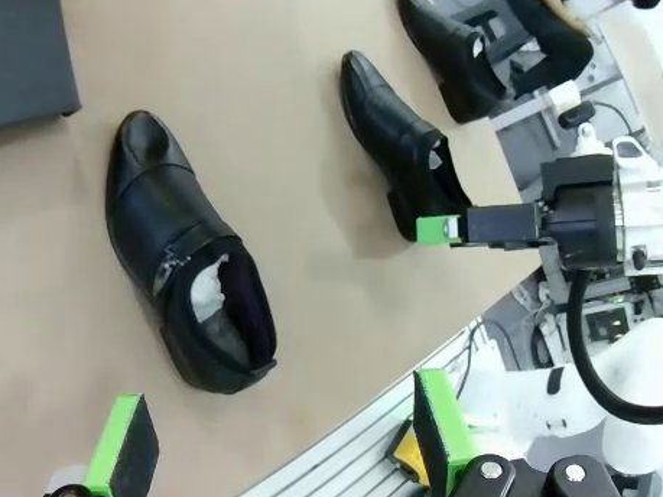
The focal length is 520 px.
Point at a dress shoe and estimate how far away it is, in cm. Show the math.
Location: (172, 239)
Edges: (117, 132), (252, 383)
Size in the image = sqrt((252 - 117)^2 + (383 - 132)^2) = 285 px
True size: about 25.9 cm
Depth = focal length * true size / size in the image = 520 * 25.9 / 285 = 47.3 cm
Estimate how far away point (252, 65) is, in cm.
60.7
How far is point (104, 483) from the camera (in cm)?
10.0
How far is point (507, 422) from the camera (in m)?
0.759
